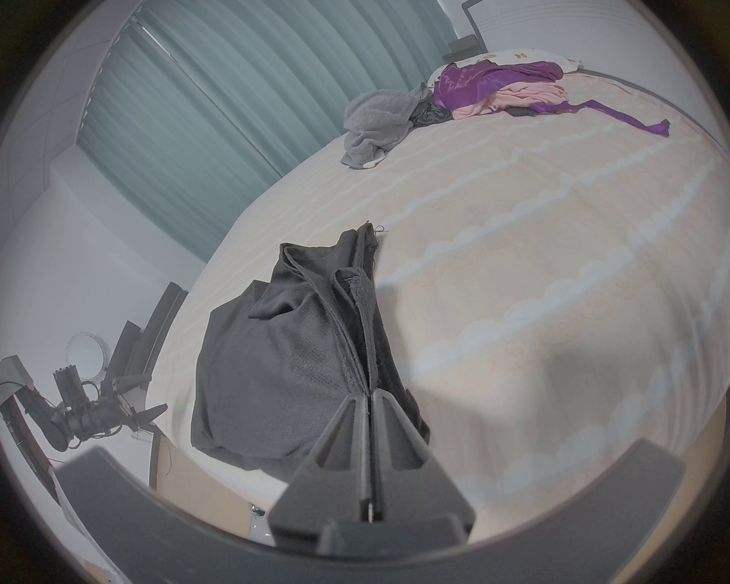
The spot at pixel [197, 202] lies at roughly 1488 mm from the camera.
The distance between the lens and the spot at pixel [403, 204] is 210 mm.
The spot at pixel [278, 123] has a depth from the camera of 1101 mm.
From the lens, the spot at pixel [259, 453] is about 118 mm away.
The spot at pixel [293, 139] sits 1211 mm from the camera.
